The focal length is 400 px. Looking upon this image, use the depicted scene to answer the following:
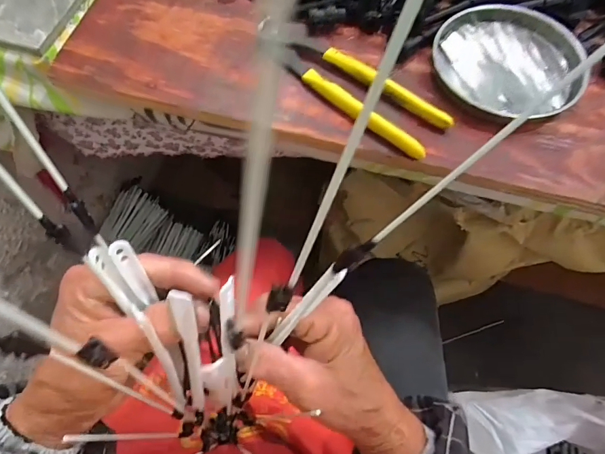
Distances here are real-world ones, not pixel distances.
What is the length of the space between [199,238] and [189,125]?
0.618 meters

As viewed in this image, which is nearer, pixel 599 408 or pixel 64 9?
pixel 64 9

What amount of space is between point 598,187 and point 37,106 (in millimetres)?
567

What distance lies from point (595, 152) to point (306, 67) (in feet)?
0.871

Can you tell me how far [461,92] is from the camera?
38.5 centimetres

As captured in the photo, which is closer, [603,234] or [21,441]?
[21,441]

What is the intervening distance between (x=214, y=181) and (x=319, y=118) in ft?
2.682

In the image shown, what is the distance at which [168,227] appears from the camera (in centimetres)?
100.4

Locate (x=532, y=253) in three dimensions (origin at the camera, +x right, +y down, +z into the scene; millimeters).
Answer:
(401, 46, 741)

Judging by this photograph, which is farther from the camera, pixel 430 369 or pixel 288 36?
pixel 430 369

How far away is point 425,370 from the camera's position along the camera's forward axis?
48.9 centimetres

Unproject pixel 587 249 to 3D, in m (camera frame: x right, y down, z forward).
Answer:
(0.438, 0.034, 0.660)

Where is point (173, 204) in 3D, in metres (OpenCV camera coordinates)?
(-0.381, -0.067, 1.136)

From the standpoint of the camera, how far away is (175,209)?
114.6cm

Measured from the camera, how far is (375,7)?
40.4cm

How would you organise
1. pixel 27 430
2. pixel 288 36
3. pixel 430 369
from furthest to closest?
1. pixel 430 369
2. pixel 288 36
3. pixel 27 430

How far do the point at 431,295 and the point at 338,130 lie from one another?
0.306m

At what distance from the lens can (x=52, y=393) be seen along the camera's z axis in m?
0.213

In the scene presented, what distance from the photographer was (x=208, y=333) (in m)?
0.228

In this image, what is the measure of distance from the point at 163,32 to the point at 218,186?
2.487 ft

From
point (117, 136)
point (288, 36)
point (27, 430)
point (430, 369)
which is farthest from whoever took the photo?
point (117, 136)

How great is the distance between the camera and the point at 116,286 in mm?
218

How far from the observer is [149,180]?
1.089 m
